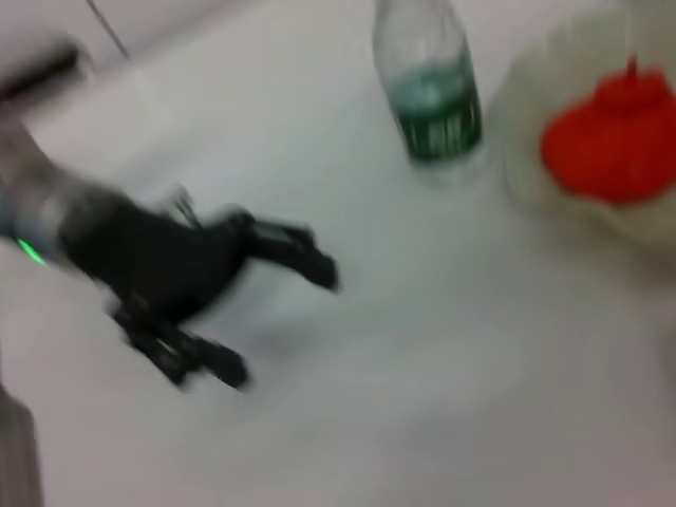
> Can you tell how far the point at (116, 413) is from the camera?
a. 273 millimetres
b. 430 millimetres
b.
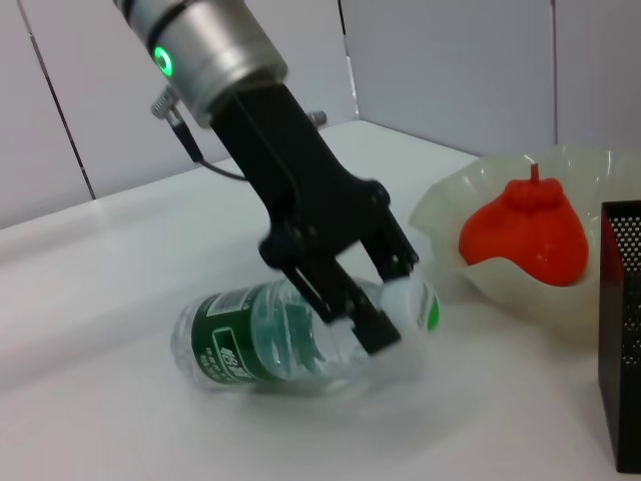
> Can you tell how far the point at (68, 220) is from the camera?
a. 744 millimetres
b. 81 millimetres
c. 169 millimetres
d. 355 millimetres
a.
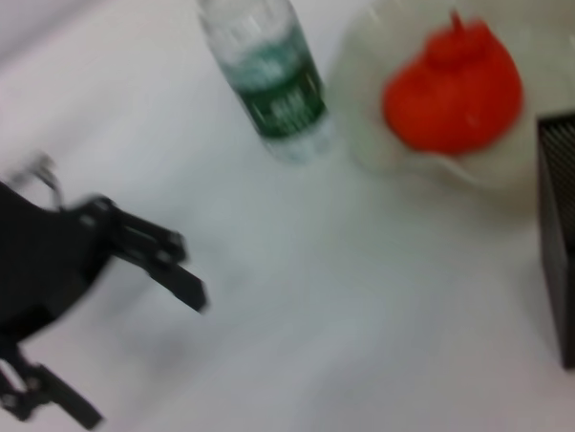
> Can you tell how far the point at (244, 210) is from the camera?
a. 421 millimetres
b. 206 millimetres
a.
